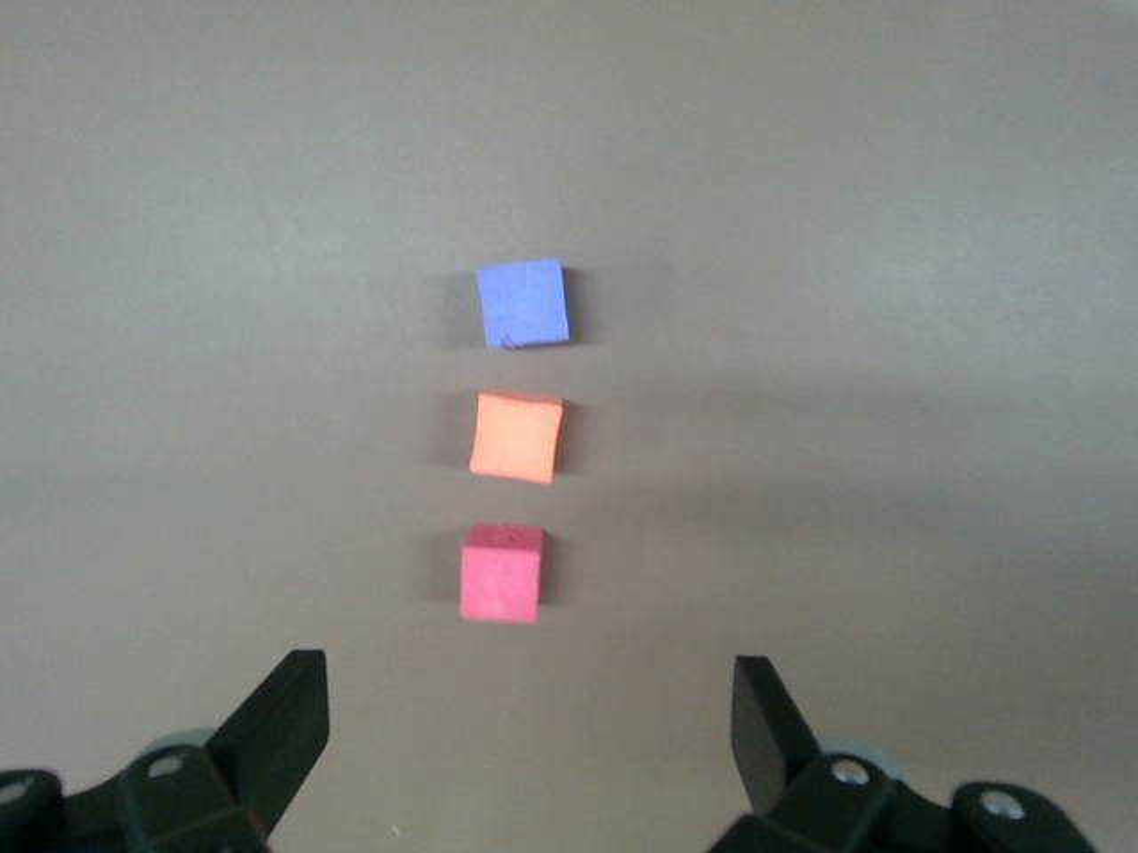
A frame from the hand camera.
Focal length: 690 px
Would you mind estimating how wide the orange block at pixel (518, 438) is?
67 millimetres
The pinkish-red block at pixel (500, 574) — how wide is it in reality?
64 millimetres
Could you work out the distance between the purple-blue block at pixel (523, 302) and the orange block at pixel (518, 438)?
105 millimetres
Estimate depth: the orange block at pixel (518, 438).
540 millimetres
